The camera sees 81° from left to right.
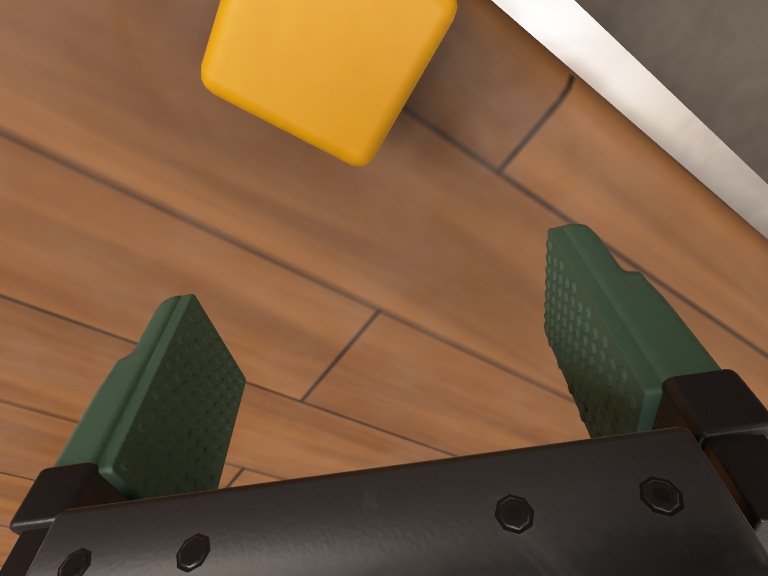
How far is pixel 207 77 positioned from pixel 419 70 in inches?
2.41

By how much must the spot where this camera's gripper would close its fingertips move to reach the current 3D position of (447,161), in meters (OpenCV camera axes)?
(0.031, -0.065, 0.075)

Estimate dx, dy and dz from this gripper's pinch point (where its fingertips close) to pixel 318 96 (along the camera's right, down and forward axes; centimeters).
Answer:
(-1.8, -6.4, 0.3)

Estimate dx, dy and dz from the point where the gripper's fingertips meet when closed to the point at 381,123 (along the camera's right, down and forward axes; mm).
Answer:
(1, -58, 9)

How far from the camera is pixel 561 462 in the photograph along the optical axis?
6.1 centimetres

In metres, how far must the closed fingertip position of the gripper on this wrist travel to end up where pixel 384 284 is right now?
0.12

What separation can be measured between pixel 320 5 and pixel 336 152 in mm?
40

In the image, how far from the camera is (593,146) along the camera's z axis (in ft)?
0.67

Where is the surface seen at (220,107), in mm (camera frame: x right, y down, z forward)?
(-68, -75, 188)

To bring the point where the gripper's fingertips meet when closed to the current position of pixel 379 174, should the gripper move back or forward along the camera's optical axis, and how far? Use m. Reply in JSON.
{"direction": "forward", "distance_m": 0.078}

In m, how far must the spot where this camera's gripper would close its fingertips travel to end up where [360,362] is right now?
0.16

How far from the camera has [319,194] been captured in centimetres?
21.4

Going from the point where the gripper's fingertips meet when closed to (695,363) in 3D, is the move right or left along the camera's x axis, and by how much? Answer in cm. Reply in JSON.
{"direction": "right", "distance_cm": 5.4}

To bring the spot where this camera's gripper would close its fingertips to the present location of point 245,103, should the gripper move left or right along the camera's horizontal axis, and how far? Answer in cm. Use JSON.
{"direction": "left", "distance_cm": 4.0}

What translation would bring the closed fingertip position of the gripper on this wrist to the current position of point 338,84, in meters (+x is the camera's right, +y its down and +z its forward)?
(-0.012, -0.066, 0.001)

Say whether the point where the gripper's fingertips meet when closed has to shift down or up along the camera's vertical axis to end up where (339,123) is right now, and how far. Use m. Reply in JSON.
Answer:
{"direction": "up", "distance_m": 0.058}

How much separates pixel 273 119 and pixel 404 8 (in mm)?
49

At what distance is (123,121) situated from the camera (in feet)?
0.62

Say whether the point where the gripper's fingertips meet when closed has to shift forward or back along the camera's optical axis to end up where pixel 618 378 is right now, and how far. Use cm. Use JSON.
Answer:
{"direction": "back", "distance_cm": 4.6}

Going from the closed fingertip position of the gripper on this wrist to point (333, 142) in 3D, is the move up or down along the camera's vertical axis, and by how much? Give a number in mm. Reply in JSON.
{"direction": "up", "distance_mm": 53}
